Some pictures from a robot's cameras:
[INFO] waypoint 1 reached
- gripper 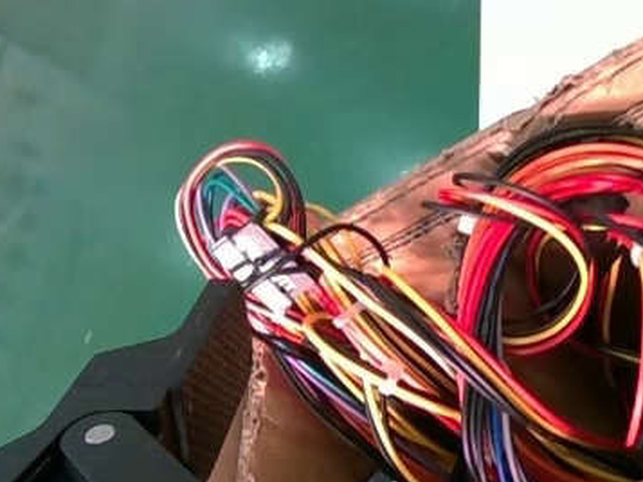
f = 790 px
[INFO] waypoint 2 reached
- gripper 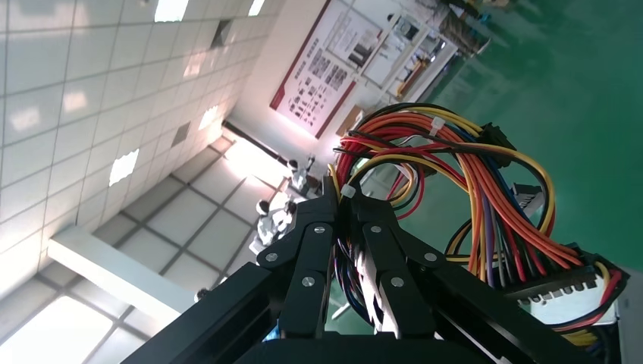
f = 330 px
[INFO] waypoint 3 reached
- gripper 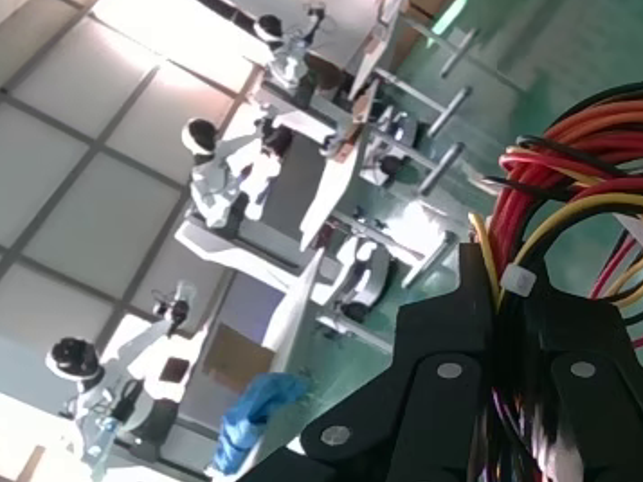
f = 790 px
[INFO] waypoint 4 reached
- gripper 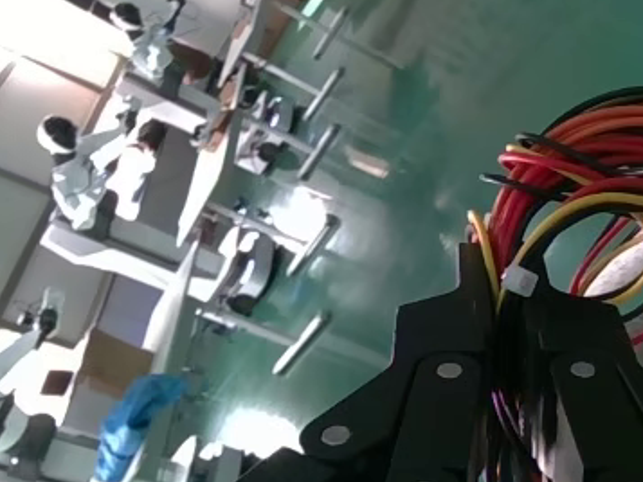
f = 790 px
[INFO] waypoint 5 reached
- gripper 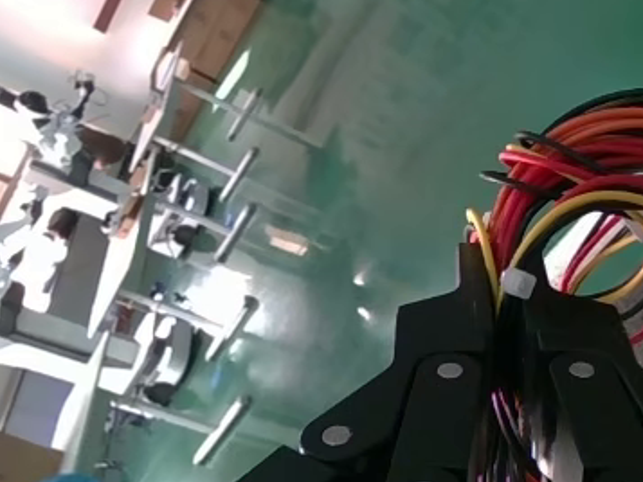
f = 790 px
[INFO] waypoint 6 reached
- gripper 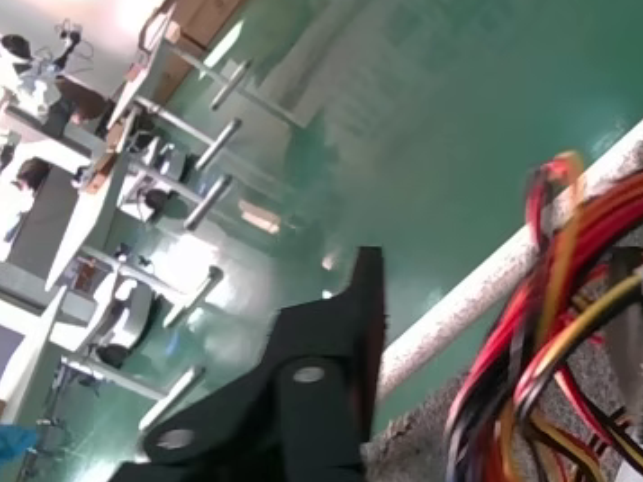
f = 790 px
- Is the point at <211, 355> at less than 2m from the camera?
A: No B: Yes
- A
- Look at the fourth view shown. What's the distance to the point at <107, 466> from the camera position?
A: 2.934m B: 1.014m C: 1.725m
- A
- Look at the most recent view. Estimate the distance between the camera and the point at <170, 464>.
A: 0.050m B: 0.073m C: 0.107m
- C
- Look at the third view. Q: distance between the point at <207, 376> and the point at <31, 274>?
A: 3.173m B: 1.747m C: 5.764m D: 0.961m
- A
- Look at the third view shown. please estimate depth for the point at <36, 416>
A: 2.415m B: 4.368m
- B
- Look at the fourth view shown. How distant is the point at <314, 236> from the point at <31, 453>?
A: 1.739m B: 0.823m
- A
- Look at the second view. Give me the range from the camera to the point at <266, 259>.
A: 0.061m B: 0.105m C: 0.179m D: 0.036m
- B
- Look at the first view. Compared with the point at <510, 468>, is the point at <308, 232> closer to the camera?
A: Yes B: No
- B
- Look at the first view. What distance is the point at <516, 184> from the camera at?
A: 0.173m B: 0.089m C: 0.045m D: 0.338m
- A
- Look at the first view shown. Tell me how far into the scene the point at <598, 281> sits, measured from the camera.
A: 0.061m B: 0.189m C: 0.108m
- B
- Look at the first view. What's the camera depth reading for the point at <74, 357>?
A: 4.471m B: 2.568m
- B
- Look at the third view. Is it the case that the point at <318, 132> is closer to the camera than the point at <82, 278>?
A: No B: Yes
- B
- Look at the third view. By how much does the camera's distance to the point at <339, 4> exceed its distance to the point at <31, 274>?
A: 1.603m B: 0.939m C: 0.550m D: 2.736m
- B
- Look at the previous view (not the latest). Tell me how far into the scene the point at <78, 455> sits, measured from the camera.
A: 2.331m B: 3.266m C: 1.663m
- B
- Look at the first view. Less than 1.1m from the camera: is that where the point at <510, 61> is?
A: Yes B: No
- A
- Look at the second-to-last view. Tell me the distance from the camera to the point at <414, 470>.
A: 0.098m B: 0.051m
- A
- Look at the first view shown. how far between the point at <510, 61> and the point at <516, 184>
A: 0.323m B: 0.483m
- B
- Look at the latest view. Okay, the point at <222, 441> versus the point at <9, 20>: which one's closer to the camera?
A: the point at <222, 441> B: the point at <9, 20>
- A
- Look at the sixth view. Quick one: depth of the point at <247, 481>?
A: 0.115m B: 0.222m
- A
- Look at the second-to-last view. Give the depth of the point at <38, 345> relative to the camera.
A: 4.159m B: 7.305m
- A
